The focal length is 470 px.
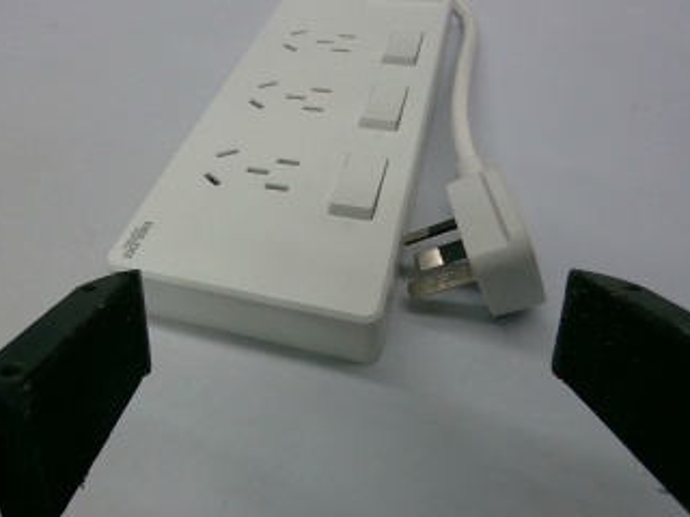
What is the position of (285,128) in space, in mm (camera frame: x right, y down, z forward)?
(-23, -49, 175)

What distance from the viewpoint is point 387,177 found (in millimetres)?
157

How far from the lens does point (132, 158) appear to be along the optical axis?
0.666 ft

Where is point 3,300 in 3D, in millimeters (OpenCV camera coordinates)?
(-122, 15, 157)

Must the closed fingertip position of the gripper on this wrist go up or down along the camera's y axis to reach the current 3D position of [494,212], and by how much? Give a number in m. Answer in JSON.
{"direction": "up", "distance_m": 0.019}

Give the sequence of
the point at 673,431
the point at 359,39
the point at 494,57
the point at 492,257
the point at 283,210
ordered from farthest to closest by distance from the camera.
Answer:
the point at 494,57 → the point at 359,39 → the point at 283,210 → the point at 492,257 → the point at 673,431

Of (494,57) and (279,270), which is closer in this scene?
(279,270)

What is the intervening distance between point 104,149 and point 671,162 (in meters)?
0.24

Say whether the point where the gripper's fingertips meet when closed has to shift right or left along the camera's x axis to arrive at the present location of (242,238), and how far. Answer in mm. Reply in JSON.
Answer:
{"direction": "left", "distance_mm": 31}

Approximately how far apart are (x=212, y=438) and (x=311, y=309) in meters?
0.05

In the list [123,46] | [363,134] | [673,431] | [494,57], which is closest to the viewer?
[673,431]

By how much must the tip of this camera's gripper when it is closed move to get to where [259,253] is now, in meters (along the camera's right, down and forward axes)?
(-0.025, -0.008, 0.026)

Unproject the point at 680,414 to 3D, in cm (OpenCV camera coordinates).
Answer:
(4.9, 2.3, 7.3)

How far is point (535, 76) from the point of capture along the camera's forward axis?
233 mm

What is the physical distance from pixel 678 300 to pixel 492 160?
0.266ft

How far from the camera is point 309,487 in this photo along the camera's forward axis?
4.78 inches

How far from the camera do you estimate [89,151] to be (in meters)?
0.21

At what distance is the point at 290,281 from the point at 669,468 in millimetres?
91

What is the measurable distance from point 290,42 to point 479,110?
0.09 meters

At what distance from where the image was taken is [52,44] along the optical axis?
0.900ft

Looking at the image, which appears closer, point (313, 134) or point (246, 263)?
point (246, 263)

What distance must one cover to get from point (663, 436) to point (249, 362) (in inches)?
4.07

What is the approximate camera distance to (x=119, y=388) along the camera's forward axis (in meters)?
0.08

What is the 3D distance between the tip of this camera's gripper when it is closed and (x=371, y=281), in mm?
21

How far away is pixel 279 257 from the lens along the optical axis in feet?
0.45

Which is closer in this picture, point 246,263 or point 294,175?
point 246,263

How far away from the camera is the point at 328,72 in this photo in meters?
0.20
